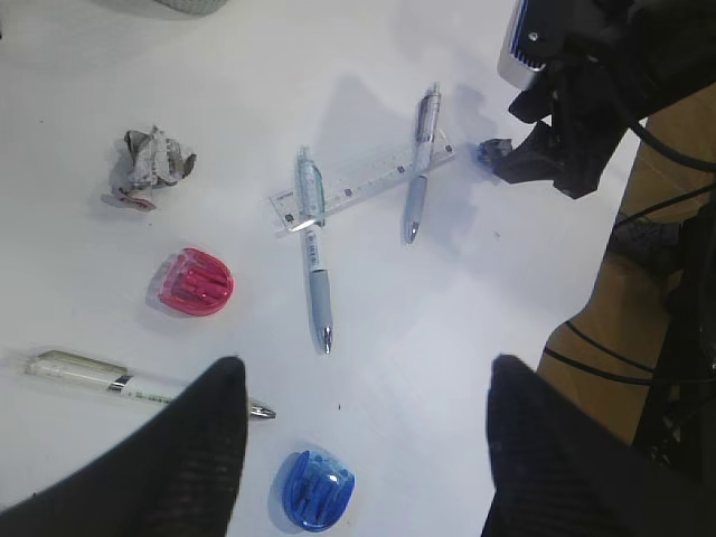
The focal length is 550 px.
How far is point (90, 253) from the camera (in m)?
0.330
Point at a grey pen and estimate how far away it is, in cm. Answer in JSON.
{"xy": [429, 111], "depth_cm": 44.5}
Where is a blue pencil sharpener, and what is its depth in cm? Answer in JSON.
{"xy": [319, 486], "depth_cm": 32.1}
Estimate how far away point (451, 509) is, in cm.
36.2
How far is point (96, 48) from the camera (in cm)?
37.2
